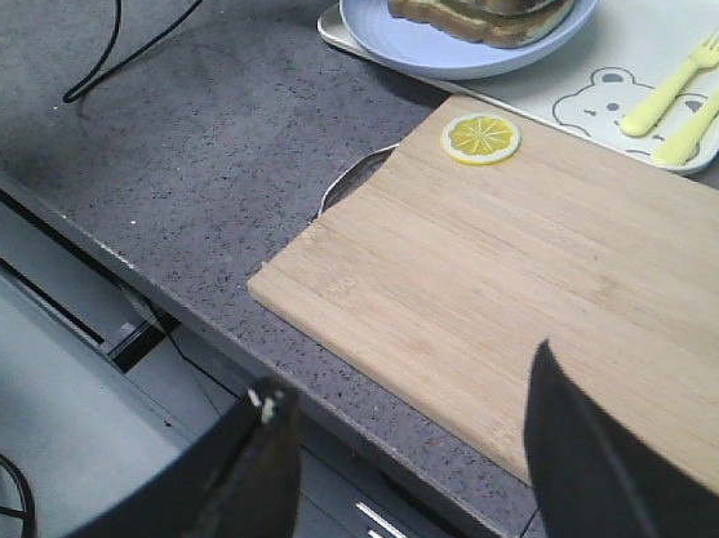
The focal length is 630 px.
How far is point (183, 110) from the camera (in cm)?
55.5
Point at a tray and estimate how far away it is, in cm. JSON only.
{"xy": [577, 92], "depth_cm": 52.5}
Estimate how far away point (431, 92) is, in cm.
54.4
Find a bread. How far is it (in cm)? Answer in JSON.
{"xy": [417, 1], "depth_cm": 55.9}
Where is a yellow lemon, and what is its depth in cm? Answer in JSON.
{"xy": [474, 138], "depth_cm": 47.1}
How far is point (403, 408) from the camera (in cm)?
35.5
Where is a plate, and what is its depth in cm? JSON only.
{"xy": [415, 48], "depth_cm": 56.3}
